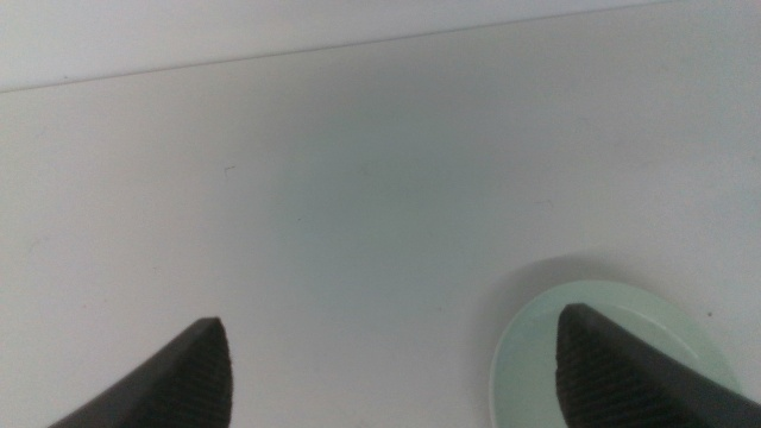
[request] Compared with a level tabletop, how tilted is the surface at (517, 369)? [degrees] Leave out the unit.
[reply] 3
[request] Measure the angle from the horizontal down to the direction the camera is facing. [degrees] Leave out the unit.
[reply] 59
